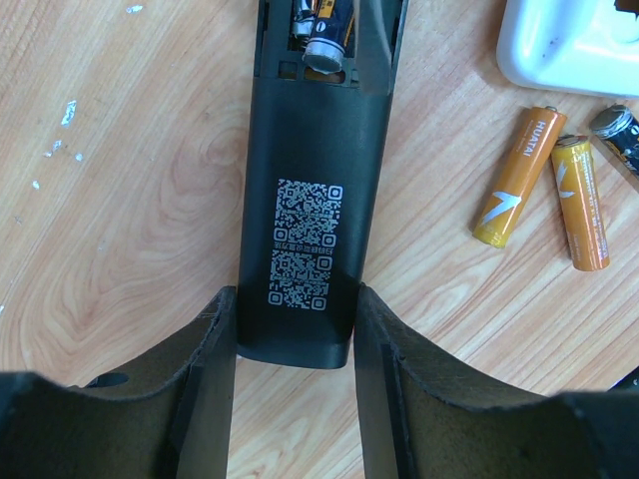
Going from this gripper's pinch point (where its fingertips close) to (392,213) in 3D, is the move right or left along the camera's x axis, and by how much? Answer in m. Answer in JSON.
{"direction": "right", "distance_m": 0.031}

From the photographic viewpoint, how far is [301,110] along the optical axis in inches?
4.52

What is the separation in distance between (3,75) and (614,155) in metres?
0.190

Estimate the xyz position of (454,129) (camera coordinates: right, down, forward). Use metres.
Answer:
(0.042, -0.034, 0.135)

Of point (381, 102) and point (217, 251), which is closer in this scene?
point (381, 102)

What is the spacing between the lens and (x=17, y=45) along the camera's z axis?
124 mm

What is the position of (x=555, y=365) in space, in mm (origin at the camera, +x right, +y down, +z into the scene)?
(88, 47, 162)

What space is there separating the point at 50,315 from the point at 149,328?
0.119 feet

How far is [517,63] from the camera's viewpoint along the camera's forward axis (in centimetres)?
11.7

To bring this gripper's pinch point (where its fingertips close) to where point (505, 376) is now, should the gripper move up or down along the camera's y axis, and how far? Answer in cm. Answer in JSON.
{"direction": "down", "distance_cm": 3.3}

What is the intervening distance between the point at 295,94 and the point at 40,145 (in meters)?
0.086

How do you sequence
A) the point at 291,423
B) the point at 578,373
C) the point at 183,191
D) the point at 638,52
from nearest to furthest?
the point at 291,423
the point at 638,52
the point at 183,191
the point at 578,373

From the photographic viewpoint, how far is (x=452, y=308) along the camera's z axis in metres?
0.154

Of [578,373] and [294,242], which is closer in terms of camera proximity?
[294,242]

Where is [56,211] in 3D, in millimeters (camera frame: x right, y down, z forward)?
(-88, -10, 140)

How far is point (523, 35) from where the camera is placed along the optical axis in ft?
0.373

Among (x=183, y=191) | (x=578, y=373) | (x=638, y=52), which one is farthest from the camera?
(x=578, y=373)

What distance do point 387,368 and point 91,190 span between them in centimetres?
11.2

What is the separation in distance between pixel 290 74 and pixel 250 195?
35mm

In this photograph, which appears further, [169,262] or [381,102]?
[169,262]

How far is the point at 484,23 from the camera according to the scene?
126 millimetres

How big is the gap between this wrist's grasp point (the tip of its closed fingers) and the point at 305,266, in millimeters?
24

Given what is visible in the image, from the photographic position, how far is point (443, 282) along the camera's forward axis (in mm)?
151

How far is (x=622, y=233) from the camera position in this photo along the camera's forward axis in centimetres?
14.7

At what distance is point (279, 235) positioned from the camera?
12.5 cm

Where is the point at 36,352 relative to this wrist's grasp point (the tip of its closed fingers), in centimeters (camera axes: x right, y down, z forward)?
(-9.9, 2.4, 0.8)

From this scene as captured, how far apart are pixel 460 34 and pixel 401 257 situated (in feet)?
0.231
